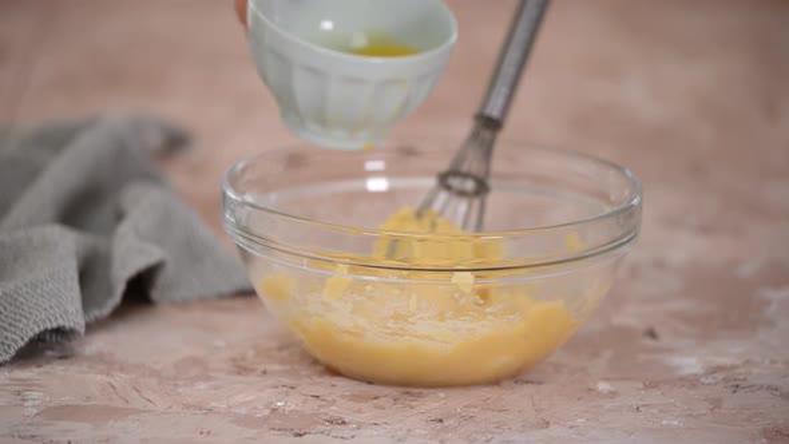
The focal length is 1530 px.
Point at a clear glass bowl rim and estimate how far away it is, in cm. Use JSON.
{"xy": [511, 234], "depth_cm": 69.9}
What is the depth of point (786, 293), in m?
0.89
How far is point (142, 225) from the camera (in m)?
0.88
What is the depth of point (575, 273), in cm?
72.7
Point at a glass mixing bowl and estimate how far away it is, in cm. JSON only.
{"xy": [428, 273], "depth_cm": 70.2}
